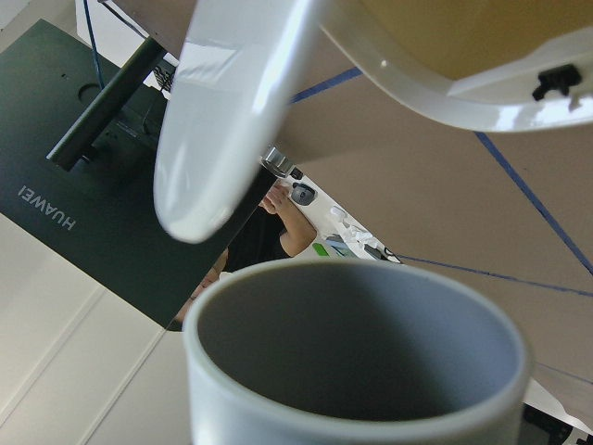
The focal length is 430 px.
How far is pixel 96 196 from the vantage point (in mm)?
719

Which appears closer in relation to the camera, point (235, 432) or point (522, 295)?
point (235, 432)

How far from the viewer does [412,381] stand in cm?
14.4

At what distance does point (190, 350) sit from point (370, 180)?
0.54 m

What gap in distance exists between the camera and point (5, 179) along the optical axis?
0.71m

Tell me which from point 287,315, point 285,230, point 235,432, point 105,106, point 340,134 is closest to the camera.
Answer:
point 235,432

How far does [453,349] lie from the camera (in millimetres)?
135

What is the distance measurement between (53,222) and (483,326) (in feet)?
2.41

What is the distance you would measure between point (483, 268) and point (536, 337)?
266 mm

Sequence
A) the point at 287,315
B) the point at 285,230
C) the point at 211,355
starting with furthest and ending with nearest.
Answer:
the point at 285,230
the point at 287,315
the point at 211,355

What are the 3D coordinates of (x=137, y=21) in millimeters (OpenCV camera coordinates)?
(-230, -286, 613)

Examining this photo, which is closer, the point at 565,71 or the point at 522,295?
the point at 565,71

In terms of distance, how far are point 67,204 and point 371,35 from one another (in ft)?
2.22

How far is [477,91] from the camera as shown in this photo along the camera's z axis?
161 mm

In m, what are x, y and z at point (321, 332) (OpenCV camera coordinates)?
(0.008, 0.038, 0.147)

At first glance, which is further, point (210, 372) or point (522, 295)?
point (522, 295)

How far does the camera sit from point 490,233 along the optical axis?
1.807 feet

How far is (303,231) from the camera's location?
145.1cm

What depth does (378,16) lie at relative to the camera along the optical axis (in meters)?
0.18

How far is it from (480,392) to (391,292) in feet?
0.13

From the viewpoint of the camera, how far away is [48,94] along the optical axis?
0.75 meters

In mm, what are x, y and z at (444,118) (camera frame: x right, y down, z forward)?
(60, -42, 176)

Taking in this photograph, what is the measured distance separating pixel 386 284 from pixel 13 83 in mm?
842
